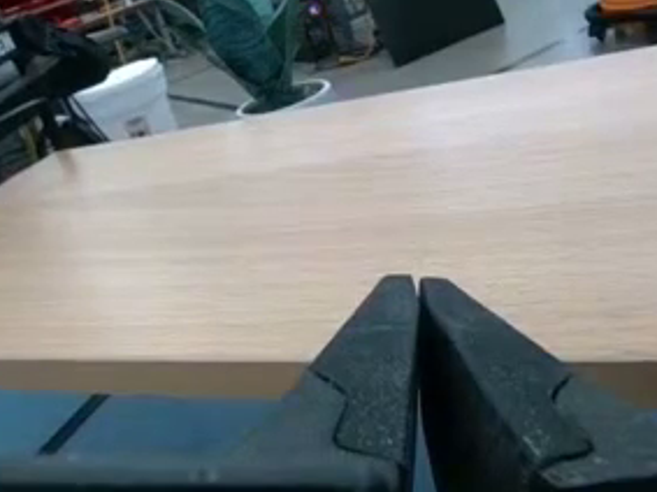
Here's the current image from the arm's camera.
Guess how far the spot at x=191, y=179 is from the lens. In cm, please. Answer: Roughly 33.0 cm
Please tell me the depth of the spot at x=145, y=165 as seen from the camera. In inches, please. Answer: Roughly 14.6 in
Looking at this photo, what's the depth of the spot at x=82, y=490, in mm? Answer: Roughly 35 mm
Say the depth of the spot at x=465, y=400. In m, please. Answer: Roughly 0.075 m
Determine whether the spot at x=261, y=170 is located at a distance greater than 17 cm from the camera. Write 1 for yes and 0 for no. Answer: 1
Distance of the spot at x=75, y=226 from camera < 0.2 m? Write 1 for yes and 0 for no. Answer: 0
